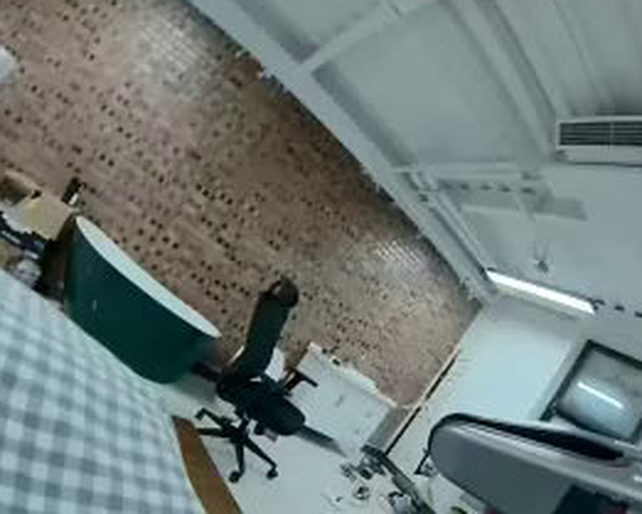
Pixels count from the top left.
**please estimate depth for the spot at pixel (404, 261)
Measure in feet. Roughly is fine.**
14 ft

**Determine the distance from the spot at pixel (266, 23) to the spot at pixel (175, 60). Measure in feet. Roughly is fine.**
3 ft

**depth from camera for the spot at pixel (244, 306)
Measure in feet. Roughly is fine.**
11 ft

